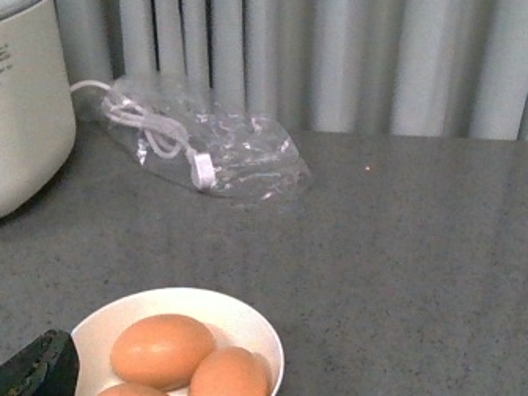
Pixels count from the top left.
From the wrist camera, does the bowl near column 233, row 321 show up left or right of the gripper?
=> left
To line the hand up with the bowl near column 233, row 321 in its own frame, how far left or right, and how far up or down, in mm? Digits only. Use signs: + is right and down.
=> (-29, 169)
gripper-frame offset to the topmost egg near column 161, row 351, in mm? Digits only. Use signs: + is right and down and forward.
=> (-67, 168, 181)
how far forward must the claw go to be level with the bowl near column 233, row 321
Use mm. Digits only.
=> 208
